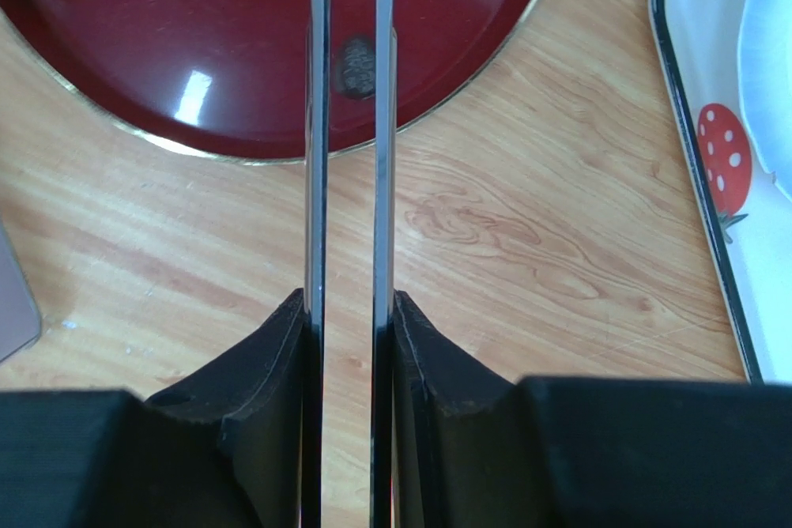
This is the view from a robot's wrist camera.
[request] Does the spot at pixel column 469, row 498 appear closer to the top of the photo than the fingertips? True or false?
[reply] False.
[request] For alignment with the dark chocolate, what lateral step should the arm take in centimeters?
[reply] Right: 0.6 centimeters.
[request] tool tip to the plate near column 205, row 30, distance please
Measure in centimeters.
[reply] 19.0 centimeters.
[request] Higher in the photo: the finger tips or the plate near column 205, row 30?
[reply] The plate near column 205, row 30.
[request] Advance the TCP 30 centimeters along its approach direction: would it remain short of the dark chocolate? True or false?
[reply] False.
